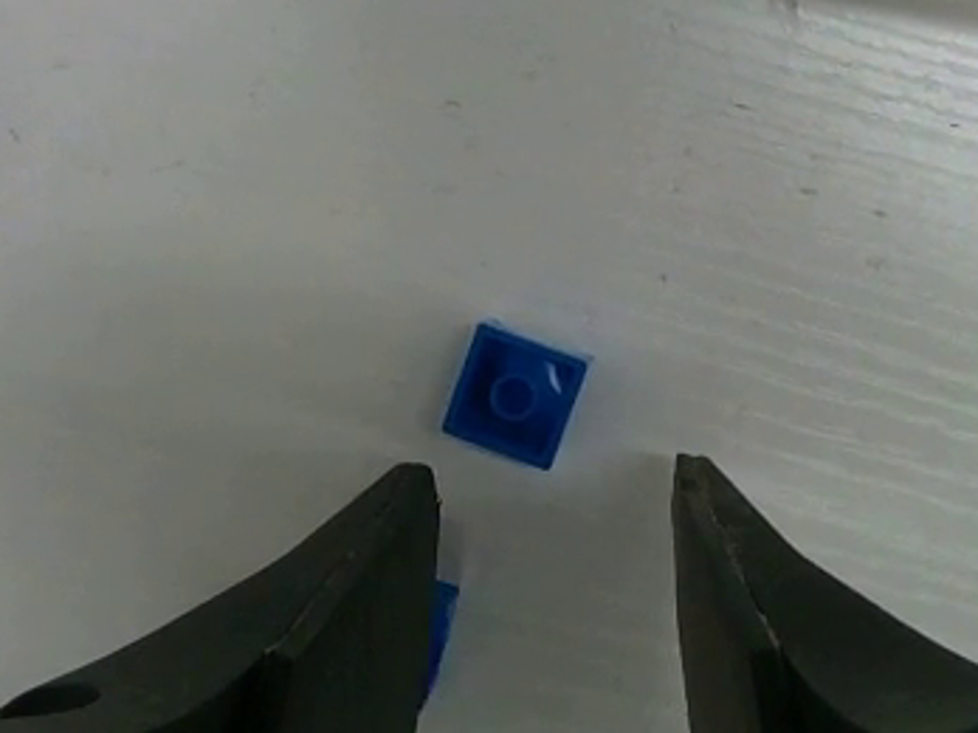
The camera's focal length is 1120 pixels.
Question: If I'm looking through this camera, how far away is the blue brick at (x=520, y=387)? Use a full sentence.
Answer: Measured from the camera, the blue brick at (x=520, y=387) is 0.154 m away.

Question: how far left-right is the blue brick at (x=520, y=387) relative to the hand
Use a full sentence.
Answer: The left/right gap between the gripper fingers and the blue brick at (x=520, y=387) measures 0.005 m left.

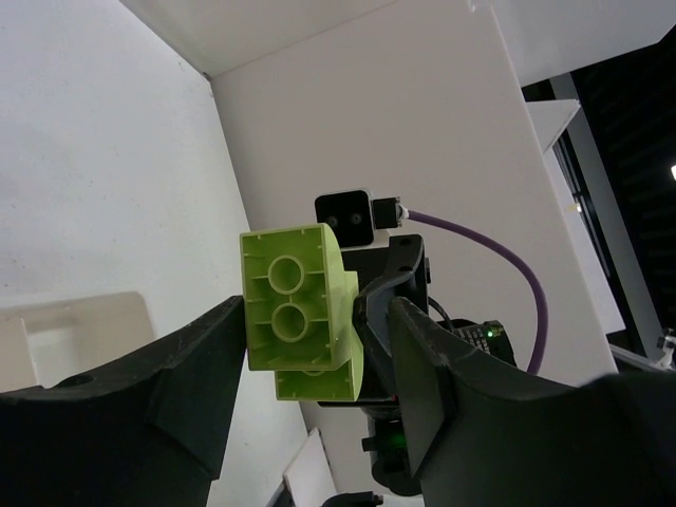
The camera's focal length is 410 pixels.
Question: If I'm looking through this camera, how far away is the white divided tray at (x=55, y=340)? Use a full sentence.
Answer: Measured from the camera, the white divided tray is 0.302 m away.

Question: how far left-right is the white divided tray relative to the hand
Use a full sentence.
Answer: The left/right gap between the gripper fingers and the white divided tray measures 0.205 m left.

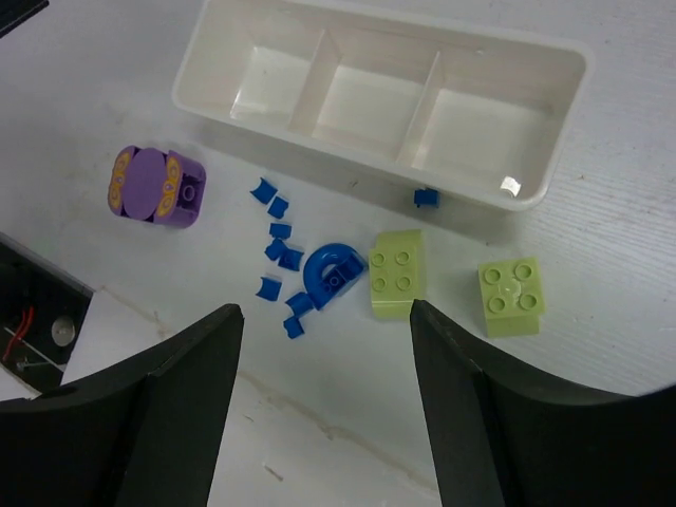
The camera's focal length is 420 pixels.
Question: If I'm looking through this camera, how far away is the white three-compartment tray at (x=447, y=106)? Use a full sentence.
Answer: Measured from the camera, the white three-compartment tray is 0.302 m away.

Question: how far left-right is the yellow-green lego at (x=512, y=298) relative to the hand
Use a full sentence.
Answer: The left/right gap between the gripper fingers and the yellow-green lego at (x=512, y=298) measures 0.100 m right.

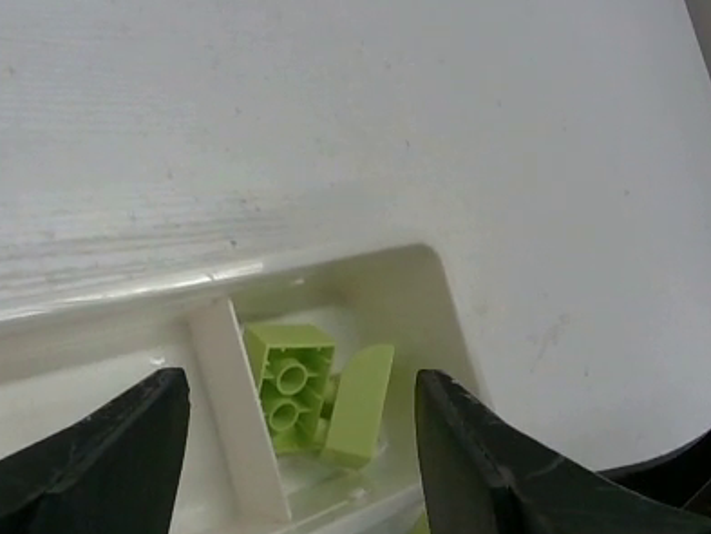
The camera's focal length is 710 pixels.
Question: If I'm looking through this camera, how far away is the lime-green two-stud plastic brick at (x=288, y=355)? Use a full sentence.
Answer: Measured from the camera, the lime-green two-stud plastic brick at (x=288, y=355) is 0.274 m away.

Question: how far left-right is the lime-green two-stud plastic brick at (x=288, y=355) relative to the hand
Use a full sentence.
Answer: The left/right gap between the gripper fingers and the lime-green two-stud plastic brick at (x=288, y=355) measures 0.013 m left.

